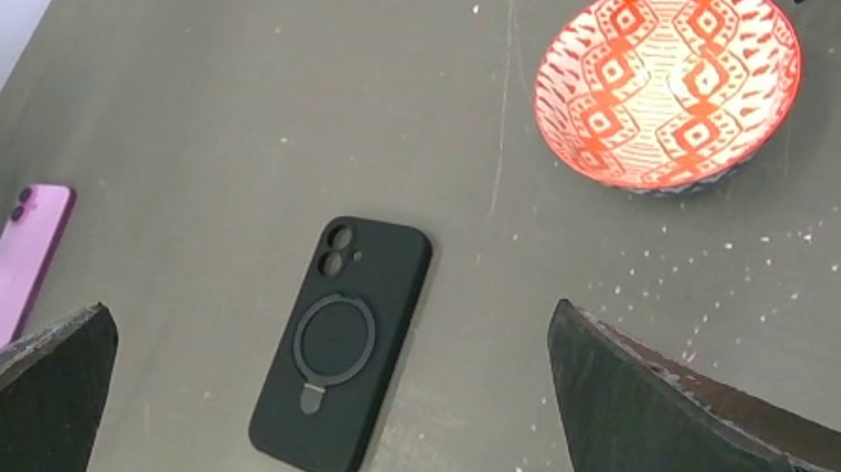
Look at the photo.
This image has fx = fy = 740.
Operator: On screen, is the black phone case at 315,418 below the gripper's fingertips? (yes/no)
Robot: Yes.
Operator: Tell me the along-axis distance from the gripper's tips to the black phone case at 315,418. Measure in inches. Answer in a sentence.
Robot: Only counting the approach direction, the black phone case at 315,418 is forward of the fingertip plane by 4.0 inches.
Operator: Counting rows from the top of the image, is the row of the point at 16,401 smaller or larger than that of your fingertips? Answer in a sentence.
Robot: The row number is larger for the point at 16,401.
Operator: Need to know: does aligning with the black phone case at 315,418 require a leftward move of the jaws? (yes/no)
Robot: Yes.
